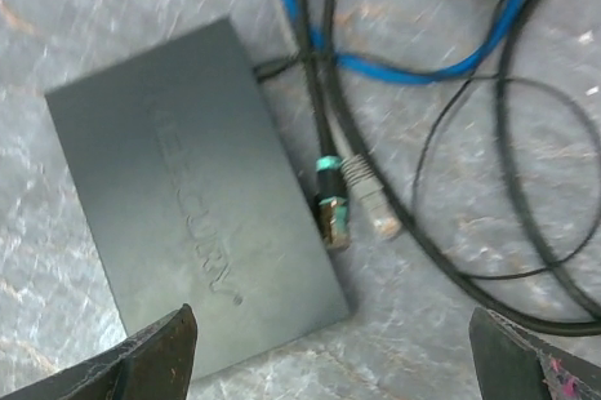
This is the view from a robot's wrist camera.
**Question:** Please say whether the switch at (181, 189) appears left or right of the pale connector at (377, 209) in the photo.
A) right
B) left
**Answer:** B

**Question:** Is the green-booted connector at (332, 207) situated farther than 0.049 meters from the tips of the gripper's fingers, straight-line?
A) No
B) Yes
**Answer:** B

